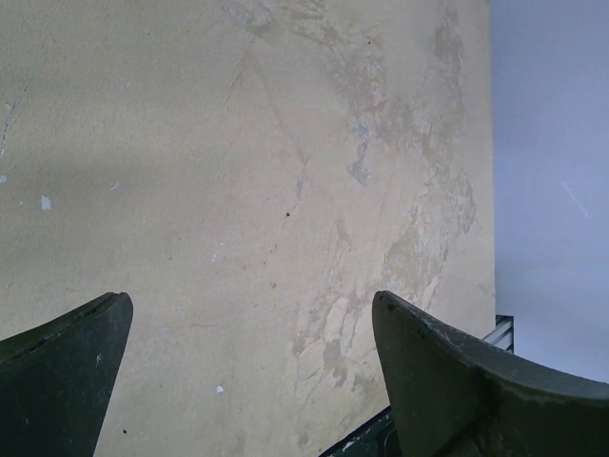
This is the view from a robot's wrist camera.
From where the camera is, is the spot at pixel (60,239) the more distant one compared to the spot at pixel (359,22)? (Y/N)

N

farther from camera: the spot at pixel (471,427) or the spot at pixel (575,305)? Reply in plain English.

The spot at pixel (575,305) is the more distant one.

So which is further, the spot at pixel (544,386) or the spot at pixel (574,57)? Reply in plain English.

The spot at pixel (574,57) is farther.

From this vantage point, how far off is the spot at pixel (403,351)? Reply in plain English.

Roughly 11.6 centimetres from the viewpoint.

